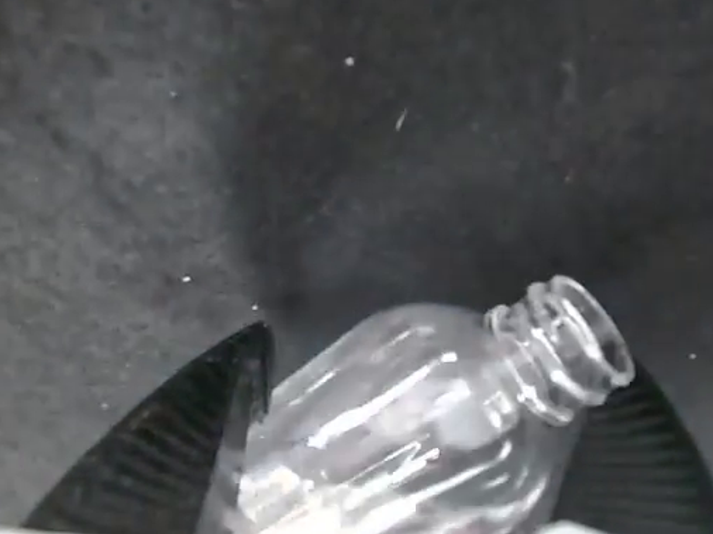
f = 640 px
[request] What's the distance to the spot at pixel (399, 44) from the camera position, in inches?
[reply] Approx. 3.5 inches
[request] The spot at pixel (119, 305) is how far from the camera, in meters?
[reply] Approx. 0.126 meters
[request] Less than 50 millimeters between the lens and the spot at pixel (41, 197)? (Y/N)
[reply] N
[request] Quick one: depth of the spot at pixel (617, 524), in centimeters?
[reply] Approx. 8.4 centimeters
